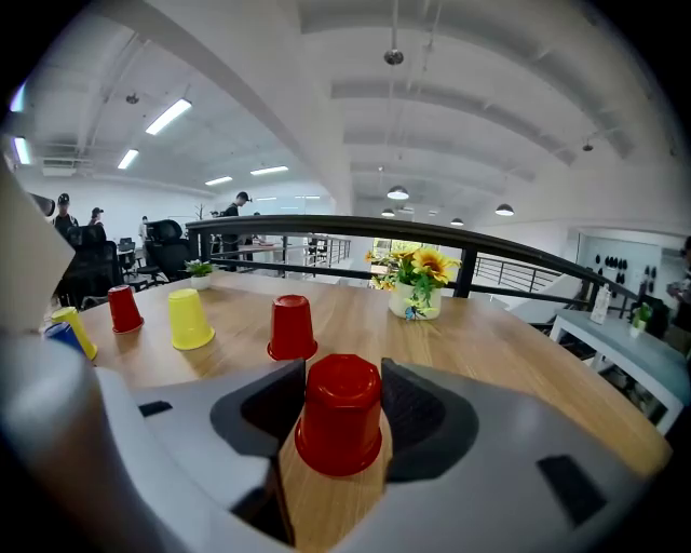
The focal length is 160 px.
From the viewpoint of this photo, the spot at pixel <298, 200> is five hundred two centimetres away.
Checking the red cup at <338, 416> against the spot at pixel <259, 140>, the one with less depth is the red cup at <338, 416>.
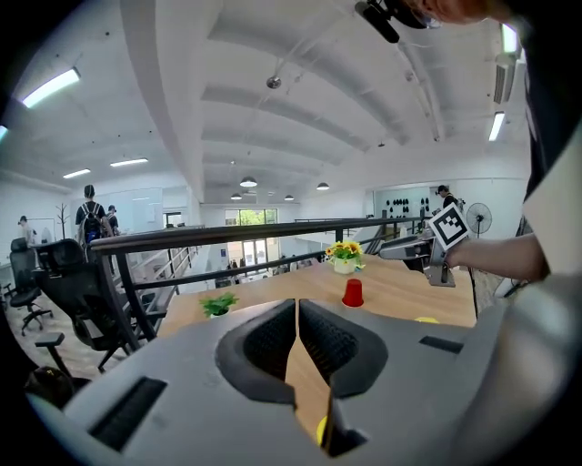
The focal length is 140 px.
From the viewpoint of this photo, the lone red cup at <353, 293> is forty centimetres away.
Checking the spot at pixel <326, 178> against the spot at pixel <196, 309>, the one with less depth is the spot at pixel <196, 309>.
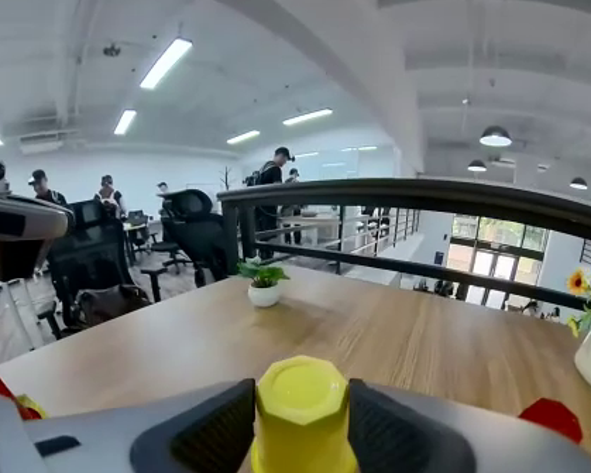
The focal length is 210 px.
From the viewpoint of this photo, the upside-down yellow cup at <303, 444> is seven centimetres away.
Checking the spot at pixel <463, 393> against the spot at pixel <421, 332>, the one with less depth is the spot at pixel <463, 393>.
